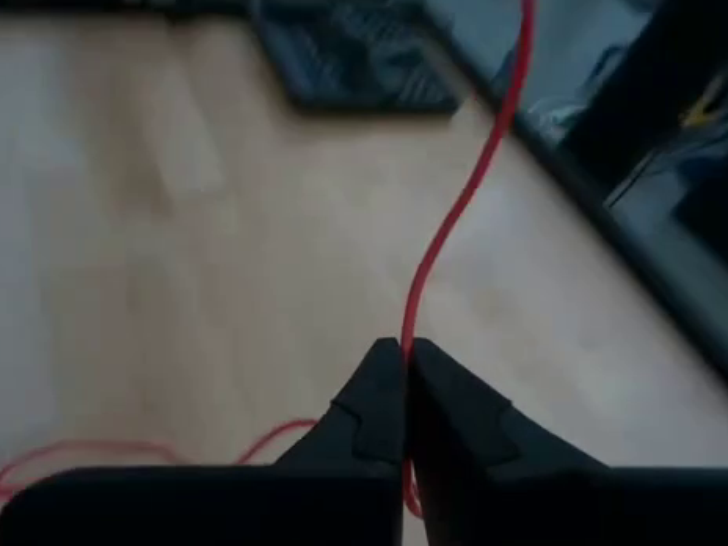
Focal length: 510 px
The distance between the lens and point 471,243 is 412 millimeters.
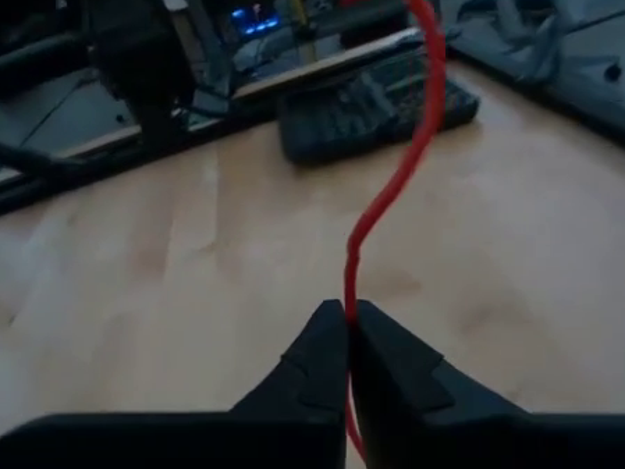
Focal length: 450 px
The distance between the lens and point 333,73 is 589 millimeters.
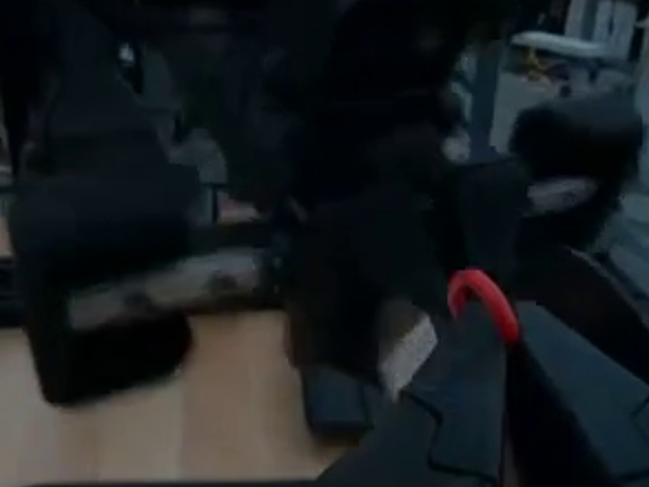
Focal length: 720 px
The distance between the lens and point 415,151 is 200 millimeters.
